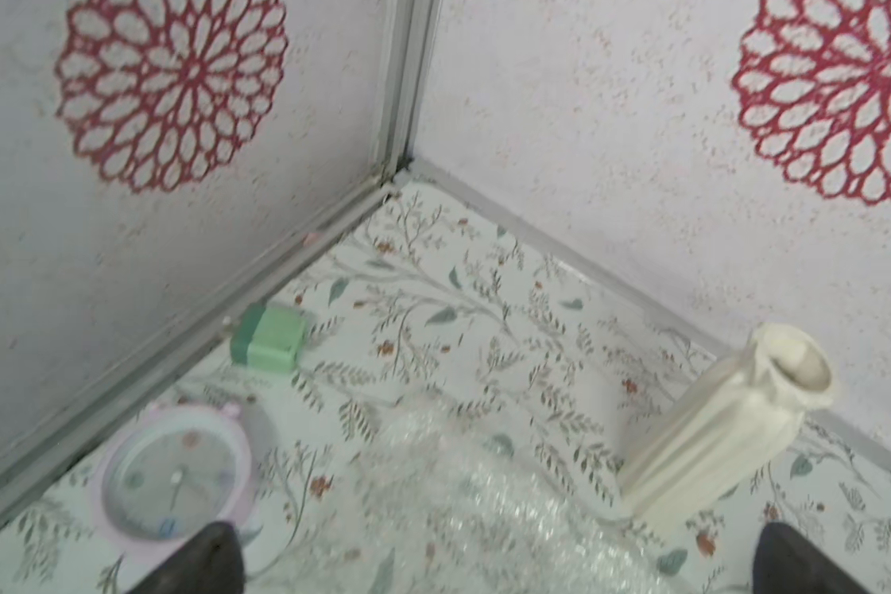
Straight-line distance, gripper fingertips to the cream ribbed vase at (734, 422)? [centimetres] Format: JSON
=> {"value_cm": 25.4}
What's the approach distance from the fingertips to the pink alarm clock at (172, 482)? [centimetres] Format: JSON
=> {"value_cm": 16.1}
left shift needed to align gripper with the pink alarm clock at (172, 482)? Format: JSON
=> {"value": true}
